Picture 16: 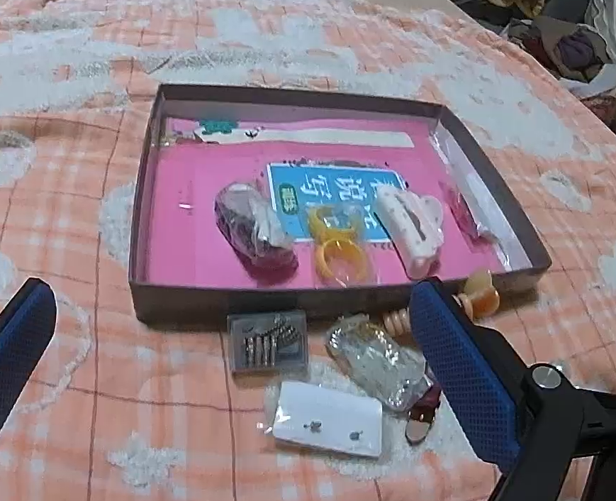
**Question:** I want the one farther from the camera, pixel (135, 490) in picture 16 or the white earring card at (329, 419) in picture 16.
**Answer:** the white earring card at (329, 419) in picture 16

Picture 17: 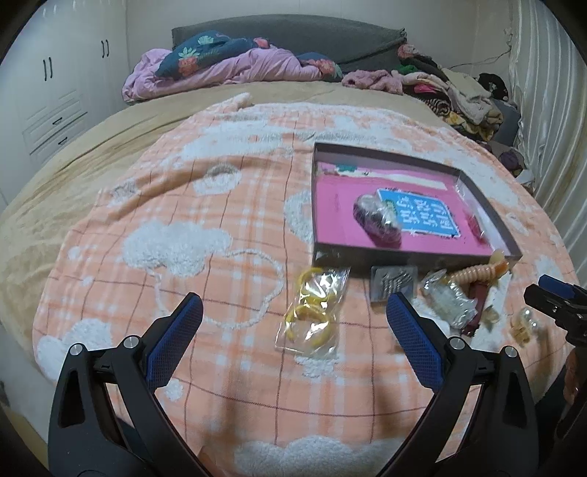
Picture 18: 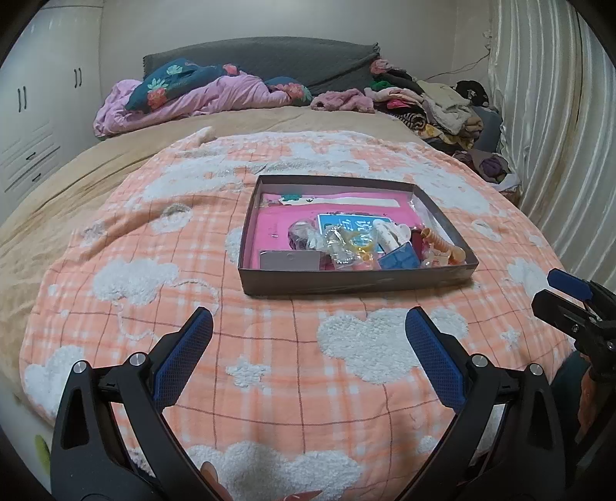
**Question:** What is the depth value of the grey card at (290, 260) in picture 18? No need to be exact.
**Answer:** 10 inches

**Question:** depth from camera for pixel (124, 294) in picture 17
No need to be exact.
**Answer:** 7 inches

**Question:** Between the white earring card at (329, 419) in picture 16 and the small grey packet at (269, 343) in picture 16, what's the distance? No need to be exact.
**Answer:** 2 inches

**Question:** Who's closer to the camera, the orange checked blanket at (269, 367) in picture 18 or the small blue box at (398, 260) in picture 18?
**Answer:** the orange checked blanket

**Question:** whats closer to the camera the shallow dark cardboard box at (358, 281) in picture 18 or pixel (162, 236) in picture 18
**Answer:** the shallow dark cardboard box at (358, 281) in picture 18

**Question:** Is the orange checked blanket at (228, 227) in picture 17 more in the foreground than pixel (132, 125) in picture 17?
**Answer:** yes

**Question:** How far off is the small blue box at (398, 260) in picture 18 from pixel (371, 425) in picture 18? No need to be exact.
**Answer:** 7 inches

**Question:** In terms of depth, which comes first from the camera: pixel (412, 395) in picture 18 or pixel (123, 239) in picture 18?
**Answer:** pixel (412, 395) in picture 18

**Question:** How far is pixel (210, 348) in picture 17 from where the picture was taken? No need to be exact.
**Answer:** 6 inches

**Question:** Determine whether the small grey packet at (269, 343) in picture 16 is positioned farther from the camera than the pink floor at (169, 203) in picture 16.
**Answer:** no

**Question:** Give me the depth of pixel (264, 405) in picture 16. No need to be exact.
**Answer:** 10 inches

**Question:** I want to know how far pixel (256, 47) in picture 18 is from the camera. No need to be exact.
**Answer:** 57 inches

